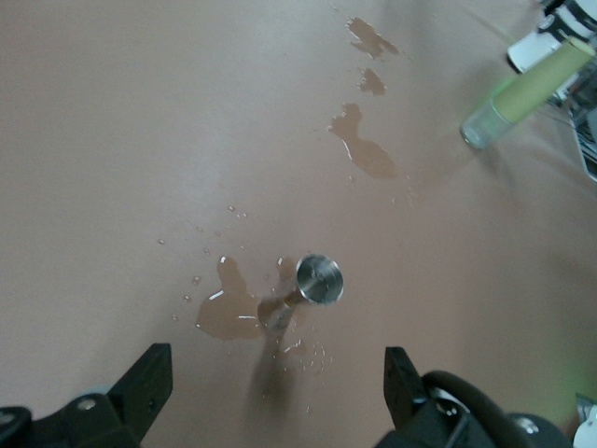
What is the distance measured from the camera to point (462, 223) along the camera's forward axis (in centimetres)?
63.2

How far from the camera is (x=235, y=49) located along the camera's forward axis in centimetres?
59.1

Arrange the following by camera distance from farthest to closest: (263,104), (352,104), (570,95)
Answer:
(570,95)
(352,104)
(263,104)

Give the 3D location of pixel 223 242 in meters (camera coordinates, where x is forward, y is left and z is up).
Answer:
(0.431, 0.093, -0.017)

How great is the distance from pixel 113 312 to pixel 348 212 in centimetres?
33.0

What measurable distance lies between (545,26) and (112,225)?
1.175 m

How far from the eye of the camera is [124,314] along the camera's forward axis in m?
0.353

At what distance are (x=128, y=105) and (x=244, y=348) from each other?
0.337 meters

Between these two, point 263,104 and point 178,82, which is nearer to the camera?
point 178,82

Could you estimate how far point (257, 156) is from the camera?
51.0 cm

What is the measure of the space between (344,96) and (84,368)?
565 mm

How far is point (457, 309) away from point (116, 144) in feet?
1.695

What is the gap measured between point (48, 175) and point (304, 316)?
32.1 centimetres

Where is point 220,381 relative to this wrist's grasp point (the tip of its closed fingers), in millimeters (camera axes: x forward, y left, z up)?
(198, 71, -92)

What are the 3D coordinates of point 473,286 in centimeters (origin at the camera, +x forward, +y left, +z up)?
(57.4, -27.4, -9.3)

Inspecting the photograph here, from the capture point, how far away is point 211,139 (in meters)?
0.490

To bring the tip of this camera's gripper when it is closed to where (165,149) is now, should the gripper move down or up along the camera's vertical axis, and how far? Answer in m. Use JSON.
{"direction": "up", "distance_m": 0.161}

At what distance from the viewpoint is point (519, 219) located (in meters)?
0.710

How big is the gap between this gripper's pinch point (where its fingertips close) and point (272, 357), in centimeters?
24.4

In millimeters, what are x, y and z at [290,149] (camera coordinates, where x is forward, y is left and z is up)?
(542, 16, 117)

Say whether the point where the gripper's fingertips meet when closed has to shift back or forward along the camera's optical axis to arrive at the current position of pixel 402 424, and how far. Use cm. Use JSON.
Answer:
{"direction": "back", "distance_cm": 4.2}

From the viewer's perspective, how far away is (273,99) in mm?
576

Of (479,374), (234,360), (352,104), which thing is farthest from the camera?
(352,104)

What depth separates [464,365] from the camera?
496mm

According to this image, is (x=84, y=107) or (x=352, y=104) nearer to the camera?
(x=84, y=107)

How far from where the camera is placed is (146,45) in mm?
517
